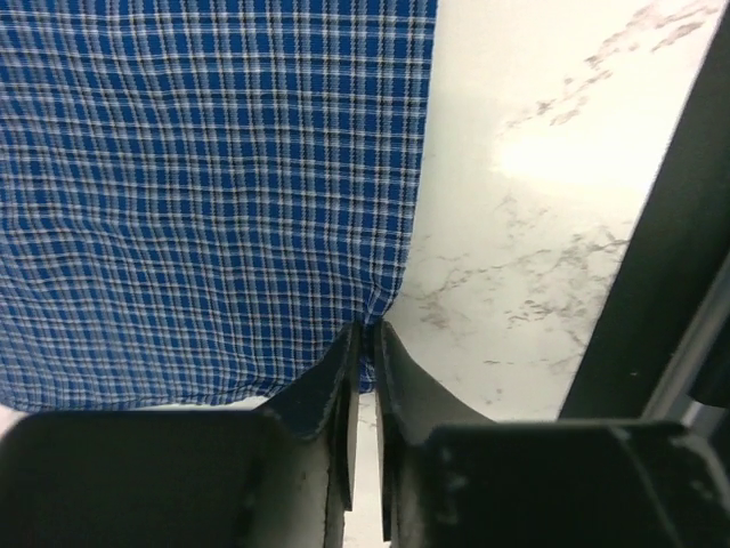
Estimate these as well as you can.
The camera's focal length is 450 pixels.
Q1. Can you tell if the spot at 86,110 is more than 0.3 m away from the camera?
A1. No.

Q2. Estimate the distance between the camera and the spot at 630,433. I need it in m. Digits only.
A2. 0.033

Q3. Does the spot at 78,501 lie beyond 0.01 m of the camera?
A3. Yes.

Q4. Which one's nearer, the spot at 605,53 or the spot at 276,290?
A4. spot at 605,53

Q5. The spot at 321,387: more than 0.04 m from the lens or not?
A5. Yes.

